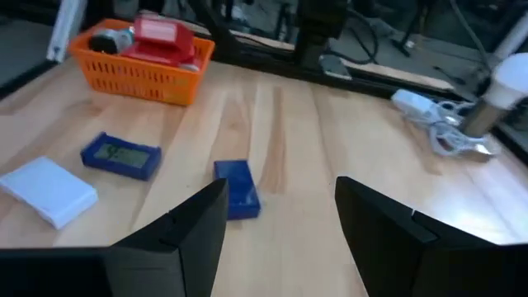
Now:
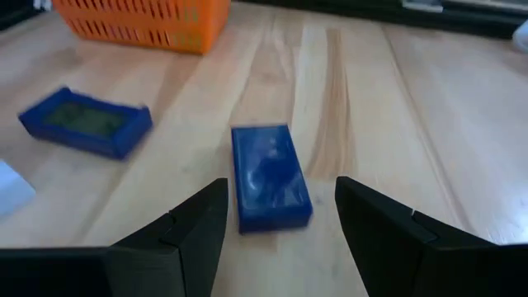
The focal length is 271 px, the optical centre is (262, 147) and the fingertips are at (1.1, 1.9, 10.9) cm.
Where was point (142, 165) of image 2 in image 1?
[159, 184]
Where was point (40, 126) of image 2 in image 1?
[93, 158]
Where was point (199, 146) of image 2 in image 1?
[193, 172]
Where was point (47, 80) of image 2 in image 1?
[81, 122]
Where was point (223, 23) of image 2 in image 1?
[200, 82]
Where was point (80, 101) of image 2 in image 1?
[115, 142]
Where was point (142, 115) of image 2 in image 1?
[157, 151]
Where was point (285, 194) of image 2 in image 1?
[246, 198]
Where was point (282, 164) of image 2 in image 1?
[244, 182]
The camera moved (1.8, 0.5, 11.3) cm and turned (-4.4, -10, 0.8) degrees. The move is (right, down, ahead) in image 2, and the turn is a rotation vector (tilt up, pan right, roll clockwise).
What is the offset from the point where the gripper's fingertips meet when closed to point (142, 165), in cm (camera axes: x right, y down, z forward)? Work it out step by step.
In image 1: (159, 184)
Lens distortion: small
Without the rotation = (159, 184) rotated by (4.4, 10, -0.8) degrees = (211, 163)
Disparity in x = 211 - 142 = 69 px
Pixels from centre = 211 - 262 = -51 px
Depth = (focal length * move right - pixels from centre * move ahead) / disparity = (271 * 1.8 - (-51) * 11.3) / 69 = (487.8 - (-576.3)) / 69 = 1064.1 / 69 = 15.4 cm
Right of the camera = (x - centre x) * depth / focal length = (142 - 262) * 15.4 / 271 = -6.8 cm
Down from the camera = (y - centre y) * depth / focal length = (165 - 147) * 15.4 / 271 = 1.0 cm
Offset = (right, down, depth) - fingertips = (-6.8, 1.0, 15.4) - (1.1, 1.9, 10.9) = (-7.9, -0.9, 4.5) cm
Between the fingers? no
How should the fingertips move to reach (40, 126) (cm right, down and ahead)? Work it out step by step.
In image 1: (93, 158)
Lens distortion: small
Without the rotation = (93, 158) rotated by (4.4, 10, -0.8) degrees = (153, 139)
Disparity in x = 153 - 40 = 113 px
Pixels from centre = 153 - 262 = -109 px
Depth = (focal length * move right - pixels from centre * move ahead) / disparity = (271 * 1.8 - (-109) * 11.3) / 113 = (487.8 - (-1231.7)) / 113 = 1719.5 / 113 = 15.2 cm
Right of the camera = (x - centre x) * depth / focal length = (40 - 262) * 15.2 / 271 = -12.5 cm
Down from the camera = (y - centre y) * depth / focal length = (126 - 147) * 15.2 / 271 = -1.2 cm
Offset = (right, down, depth) - fingertips = (-12.5, -1.2, 15.2) - (1.1, 1.9, 10.9) = (-13.6, -3.1, 4.3) cm
Between the fingers? no
